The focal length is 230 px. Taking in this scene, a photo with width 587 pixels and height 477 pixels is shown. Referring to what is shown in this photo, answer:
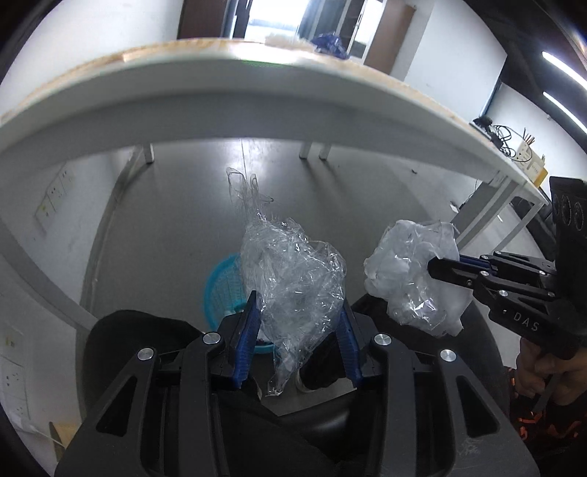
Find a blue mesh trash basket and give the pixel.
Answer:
(223, 279)

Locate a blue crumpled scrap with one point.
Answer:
(331, 40)

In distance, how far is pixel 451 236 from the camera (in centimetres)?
14.9

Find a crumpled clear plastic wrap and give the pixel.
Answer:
[291, 271]

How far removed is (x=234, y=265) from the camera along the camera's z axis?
0.60 m

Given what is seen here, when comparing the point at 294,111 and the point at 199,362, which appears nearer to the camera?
the point at 199,362

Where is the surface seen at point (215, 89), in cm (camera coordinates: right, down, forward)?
(-4.8, -9.1, 10.4)

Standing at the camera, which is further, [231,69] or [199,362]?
[231,69]

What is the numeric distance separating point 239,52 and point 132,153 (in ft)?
4.74

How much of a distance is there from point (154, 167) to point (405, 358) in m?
1.46

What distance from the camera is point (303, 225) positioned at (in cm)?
107.4

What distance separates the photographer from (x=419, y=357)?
7.1cm

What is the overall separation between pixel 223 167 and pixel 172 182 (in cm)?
32.0

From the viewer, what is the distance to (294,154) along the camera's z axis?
150.0 centimetres

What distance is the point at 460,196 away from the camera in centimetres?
197.0

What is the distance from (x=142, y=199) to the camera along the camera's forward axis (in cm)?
94.0

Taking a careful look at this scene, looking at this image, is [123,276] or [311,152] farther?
[311,152]

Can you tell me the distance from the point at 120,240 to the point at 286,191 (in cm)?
88.7

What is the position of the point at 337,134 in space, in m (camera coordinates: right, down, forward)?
(0.033, -0.088, 0.166)

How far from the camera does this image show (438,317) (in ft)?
0.50
